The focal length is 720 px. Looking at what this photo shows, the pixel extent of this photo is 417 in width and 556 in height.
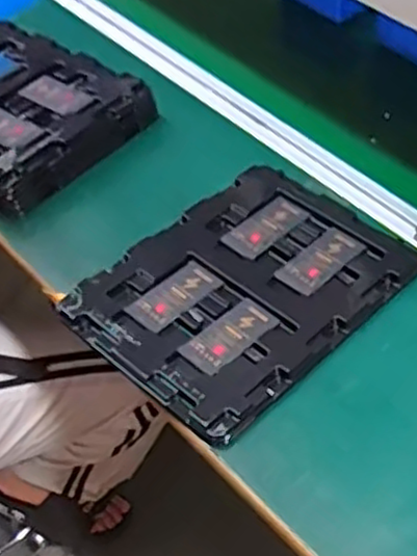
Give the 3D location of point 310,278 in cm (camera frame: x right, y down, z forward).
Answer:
(9.6, 0.1, 68.4)

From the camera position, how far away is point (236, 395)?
59.3 centimetres

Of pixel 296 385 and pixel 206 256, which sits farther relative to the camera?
pixel 206 256

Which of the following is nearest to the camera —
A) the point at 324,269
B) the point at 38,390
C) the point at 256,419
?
the point at 256,419

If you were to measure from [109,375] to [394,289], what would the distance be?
16.29 inches

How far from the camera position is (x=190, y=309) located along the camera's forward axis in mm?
673

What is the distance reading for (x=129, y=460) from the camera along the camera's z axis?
1.162 metres

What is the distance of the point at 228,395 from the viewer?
0.596 metres

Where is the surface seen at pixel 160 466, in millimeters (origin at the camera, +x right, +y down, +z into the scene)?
(-82, 315, 1197)

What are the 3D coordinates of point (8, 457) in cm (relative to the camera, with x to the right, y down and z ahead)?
(-25.9, 23.6, 95.7)

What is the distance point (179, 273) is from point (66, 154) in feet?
0.674

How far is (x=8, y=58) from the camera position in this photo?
96.6 centimetres

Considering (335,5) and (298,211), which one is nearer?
(298,211)

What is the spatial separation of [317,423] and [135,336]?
0.181 meters

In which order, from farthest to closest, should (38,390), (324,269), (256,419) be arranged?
(38,390)
(324,269)
(256,419)

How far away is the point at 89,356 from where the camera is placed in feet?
3.106

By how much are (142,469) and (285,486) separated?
682 millimetres

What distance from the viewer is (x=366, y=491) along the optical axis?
54.9 centimetres

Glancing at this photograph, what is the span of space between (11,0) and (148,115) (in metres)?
0.399

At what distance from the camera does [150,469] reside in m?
1.199

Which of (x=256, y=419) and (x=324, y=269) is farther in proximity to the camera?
(x=324, y=269)

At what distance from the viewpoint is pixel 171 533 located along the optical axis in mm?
1211

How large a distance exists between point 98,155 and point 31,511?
0.647 m
